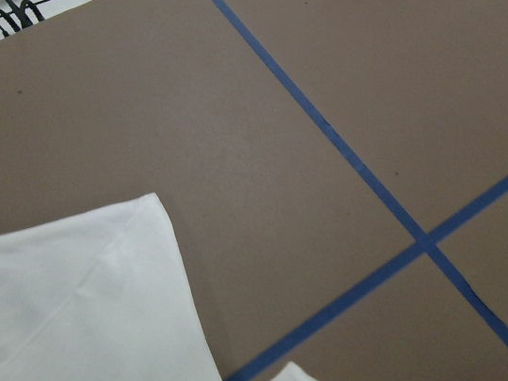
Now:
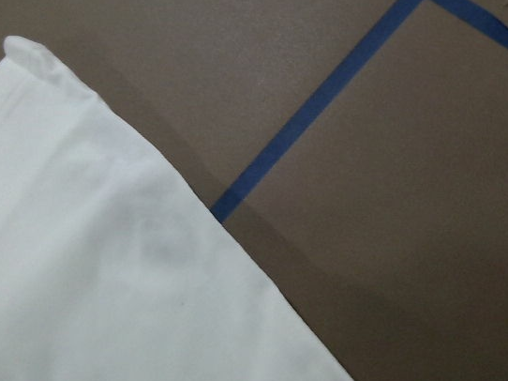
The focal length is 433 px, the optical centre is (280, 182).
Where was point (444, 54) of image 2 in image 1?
[432, 295]
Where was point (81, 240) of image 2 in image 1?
[139, 358]
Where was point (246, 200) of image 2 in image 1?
[278, 360]
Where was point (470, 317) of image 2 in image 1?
out of view
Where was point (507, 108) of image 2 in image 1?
[466, 345]
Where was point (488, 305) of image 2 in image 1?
out of view
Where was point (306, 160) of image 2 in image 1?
[328, 342]
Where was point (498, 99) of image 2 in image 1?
[461, 337]
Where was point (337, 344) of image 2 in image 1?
out of view
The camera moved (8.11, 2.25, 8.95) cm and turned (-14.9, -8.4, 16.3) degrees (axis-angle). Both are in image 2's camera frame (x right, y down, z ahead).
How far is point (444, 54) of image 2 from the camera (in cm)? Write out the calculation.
Same point in image 1: (432, 295)
Lens distortion: small
Corrected for the turn = (432, 295) rotated by (14.9, 8.4, -16.3) degrees = (514, 127)
Disparity in y = 127 - 54 = 73 px
Pixels from centre = 127 - 182 = -55 px
Depth = (focal length * move down - pixels from centre * move ahead) / disparity = (433 * 2.25 - (-55) * 8.95) / 73 = (974.25 - (-492.25)) / 73 = 1466.5 / 73 = 20.1 cm
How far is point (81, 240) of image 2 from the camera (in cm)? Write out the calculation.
Same point in image 1: (139, 358)
Lens distortion: small
Corrected for the turn = (139, 358) rotated by (14.9, 8.4, -16.3) degrees = (248, 255)
Disparity in x = 248 - 81 = 167 px
Pixels from centre = 248 - 280 = -32 px
Depth = (focal length * move right - pixels from centre * move ahead) / disparity = (433 * 8.11 - (-32) * 8.95) / 167 = (3511.63 - (-286.4)) / 167 = 3798.03 / 167 = 22.7 cm
